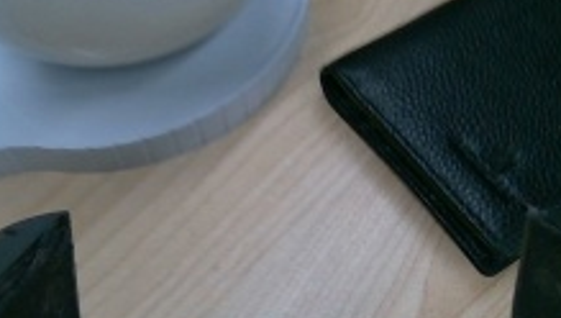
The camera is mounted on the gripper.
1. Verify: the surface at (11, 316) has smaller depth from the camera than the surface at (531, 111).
Yes
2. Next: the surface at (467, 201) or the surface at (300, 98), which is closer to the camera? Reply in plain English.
the surface at (467, 201)
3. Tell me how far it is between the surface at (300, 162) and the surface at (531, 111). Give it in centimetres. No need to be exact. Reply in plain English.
~8 cm
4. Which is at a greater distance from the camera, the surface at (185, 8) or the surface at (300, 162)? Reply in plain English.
The more distant is the surface at (300, 162).
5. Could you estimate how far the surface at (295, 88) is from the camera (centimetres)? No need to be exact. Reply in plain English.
Depth: 22 cm.
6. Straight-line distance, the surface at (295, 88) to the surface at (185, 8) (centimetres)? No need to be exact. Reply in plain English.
About 7 cm.
